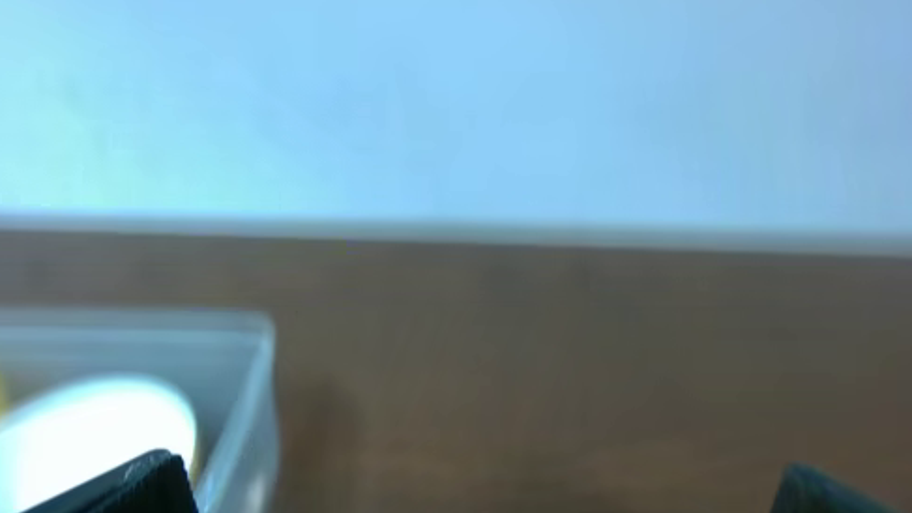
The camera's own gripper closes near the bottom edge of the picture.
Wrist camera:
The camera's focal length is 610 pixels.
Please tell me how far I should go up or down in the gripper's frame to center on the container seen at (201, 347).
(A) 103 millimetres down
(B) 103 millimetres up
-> A
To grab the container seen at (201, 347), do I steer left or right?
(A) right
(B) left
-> B
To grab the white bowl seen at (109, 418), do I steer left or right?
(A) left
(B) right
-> A
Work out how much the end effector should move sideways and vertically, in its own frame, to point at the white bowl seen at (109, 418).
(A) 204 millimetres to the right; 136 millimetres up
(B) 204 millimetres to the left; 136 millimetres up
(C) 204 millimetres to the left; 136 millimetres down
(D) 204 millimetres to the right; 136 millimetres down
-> C
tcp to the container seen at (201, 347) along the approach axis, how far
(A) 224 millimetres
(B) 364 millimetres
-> A
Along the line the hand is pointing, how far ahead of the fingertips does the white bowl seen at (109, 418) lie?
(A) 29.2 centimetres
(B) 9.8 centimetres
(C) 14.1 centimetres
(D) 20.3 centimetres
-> D
